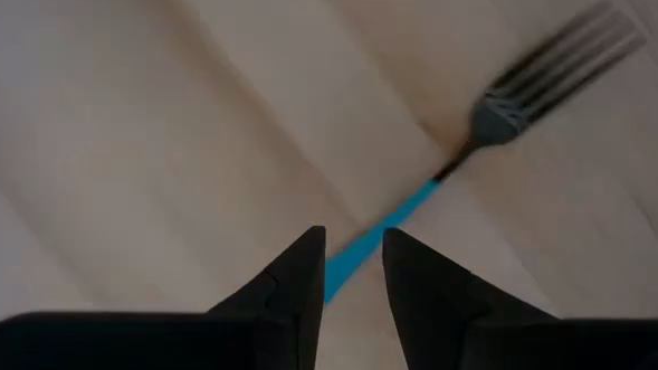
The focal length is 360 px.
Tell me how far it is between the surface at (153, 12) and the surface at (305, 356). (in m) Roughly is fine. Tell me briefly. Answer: Around 0.16 m, point to point.
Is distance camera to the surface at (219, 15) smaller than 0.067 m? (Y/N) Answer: N
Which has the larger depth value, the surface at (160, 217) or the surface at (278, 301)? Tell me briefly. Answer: That's the surface at (160, 217).
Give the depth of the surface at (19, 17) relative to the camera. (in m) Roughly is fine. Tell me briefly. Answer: 0.16 m or so.
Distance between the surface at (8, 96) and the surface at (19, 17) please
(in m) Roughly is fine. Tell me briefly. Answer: Roughly 0.04 m in a straight line.
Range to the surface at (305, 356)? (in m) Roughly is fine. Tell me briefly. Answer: Estimated at 0.07 m.
